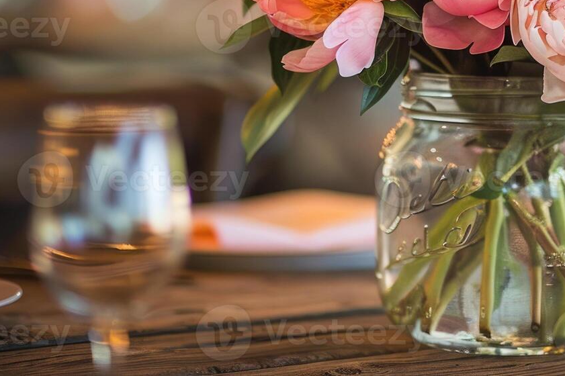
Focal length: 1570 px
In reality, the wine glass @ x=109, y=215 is 7.5 cm wide.
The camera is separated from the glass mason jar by 75.4 cm.
